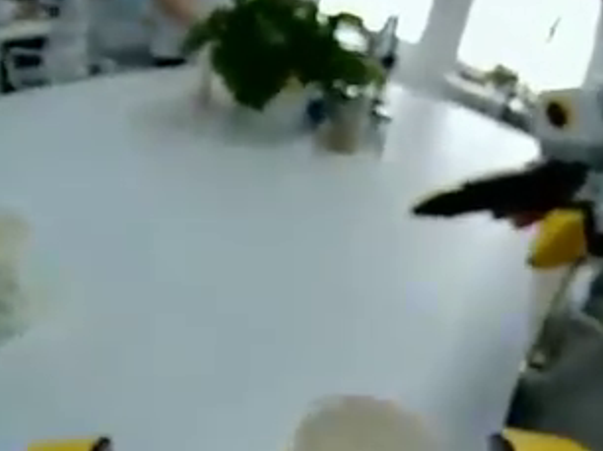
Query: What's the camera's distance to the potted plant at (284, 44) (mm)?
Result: 692 millimeters
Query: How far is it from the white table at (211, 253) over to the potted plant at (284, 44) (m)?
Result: 0.428 meters
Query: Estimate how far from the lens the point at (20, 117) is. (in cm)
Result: 73.0 centimeters
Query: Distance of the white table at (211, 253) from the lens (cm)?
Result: 45.5 centimeters
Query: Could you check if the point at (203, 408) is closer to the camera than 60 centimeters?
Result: yes
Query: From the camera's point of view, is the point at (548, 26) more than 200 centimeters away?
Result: yes
